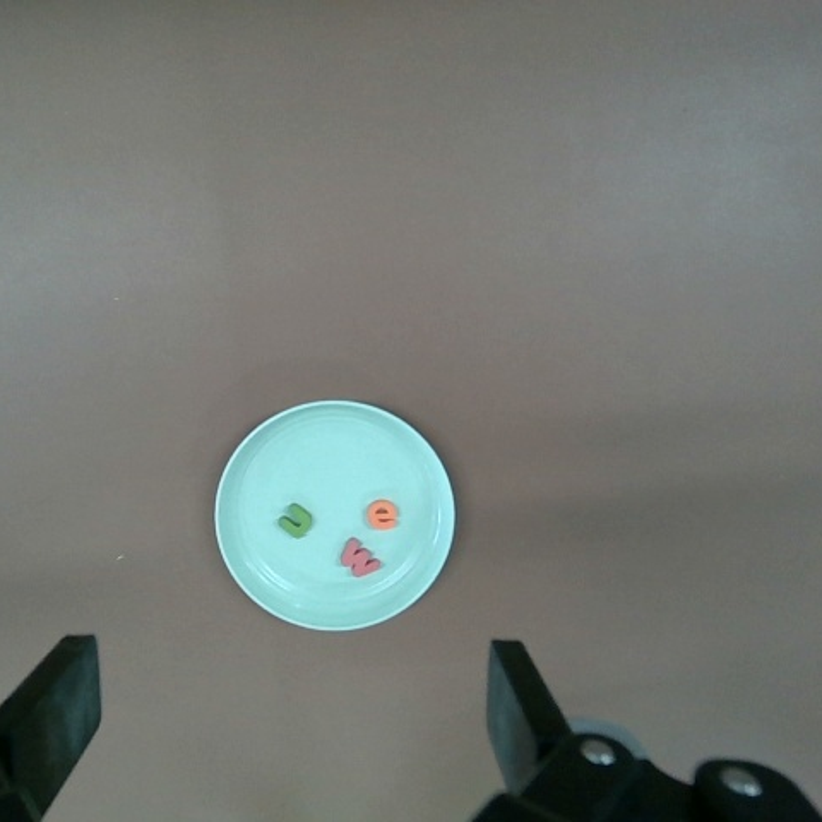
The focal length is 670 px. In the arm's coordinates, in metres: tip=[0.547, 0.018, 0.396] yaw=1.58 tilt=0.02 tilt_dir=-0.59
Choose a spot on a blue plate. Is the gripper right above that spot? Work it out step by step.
Blue plate: at (333, 458)
Spot straight below the gripper: (331, 422)
Gap right in the image ≈ 0.001 m
Gap up in the image ≈ -0.030 m
Image right, in the arm's axes = (cos(yaw), sin(yaw)) = (cos(1.58), sin(1.58)) = (-0.009, 1.000)
Image up, in the arm's axes = (-sin(yaw), cos(yaw)) = (-1.000, -0.009)
Move = gap right * image right + gap up * image up = 0.001 * (-0.009, 1.000) + (-0.030) * (-1.000, -0.009) = (0.030, 0.001) m
Goal = tip + move = (0.547, 0.018) + (0.030, 0.001) = (0.577, 0.019) m
Length of the move = sqrt(0.030^2 + 0.001^2) = 0.030 m
Lined up (within 0.02 m)? 0.030 >= 0.02, so no
